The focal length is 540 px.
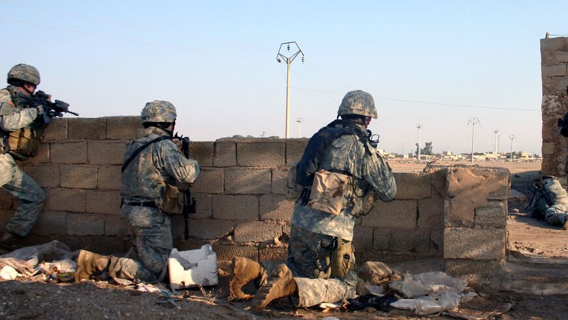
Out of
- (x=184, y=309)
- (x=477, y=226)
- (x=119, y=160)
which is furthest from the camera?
(x=119, y=160)

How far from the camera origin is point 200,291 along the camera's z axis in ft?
15.7

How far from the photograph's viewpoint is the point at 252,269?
14.0ft

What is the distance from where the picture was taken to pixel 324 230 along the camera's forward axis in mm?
4242

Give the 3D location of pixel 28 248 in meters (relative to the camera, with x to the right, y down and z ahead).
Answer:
(-2.61, 0.90, 5.50)

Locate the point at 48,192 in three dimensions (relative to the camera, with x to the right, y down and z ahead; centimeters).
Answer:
(-264, 36, 604)

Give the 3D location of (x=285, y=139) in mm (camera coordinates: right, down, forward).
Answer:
(16, -202, 5363)

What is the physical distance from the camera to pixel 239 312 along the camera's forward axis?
3988mm

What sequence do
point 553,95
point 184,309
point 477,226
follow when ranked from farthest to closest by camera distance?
1. point 553,95
2. point 477,226
3. point 184,309

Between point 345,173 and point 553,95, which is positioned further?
point 553,95

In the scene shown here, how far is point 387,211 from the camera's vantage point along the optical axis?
5.14 m

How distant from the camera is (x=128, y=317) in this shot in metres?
3.70

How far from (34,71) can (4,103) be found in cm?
57

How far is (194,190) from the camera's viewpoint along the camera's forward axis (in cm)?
561

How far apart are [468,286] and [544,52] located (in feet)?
26.7

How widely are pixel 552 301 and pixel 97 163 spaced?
4.61m

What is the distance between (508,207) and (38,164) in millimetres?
8676

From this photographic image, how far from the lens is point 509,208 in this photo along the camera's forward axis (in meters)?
10.7

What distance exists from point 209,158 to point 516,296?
3.13 meters

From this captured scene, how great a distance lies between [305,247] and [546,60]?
894 centimetres

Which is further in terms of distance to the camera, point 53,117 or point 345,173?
point 53,117

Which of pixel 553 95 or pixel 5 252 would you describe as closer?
pixel 5 252

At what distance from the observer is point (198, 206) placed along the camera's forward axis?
560 cm
